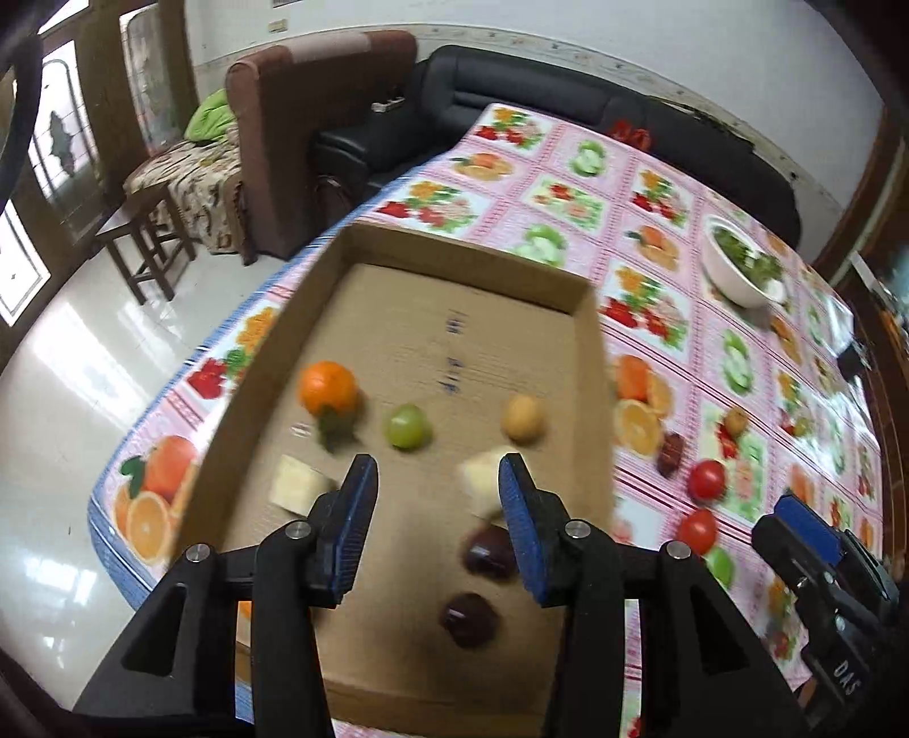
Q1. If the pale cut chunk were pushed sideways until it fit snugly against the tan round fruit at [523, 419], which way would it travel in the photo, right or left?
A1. Right

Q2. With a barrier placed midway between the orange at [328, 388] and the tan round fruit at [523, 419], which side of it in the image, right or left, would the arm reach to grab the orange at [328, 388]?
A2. Left

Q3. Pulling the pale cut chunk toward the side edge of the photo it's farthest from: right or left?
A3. Right

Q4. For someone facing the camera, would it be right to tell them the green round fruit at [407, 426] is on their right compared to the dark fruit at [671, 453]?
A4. Yes

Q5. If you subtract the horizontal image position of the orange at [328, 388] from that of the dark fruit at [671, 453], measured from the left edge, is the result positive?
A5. Yes

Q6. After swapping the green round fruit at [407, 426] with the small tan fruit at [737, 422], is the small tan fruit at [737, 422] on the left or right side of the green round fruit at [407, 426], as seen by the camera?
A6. Left

